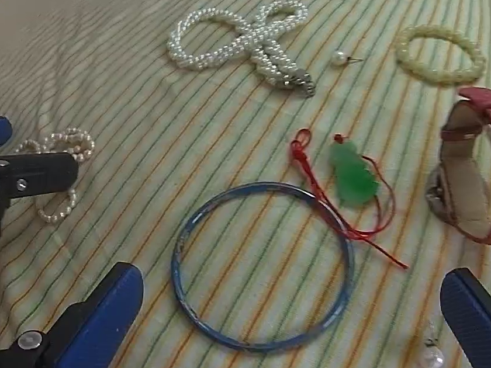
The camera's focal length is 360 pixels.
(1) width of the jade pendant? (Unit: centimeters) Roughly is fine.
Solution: 2 centimeters
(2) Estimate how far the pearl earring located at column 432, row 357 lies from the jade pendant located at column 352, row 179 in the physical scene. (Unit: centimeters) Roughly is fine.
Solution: 8 centimeters
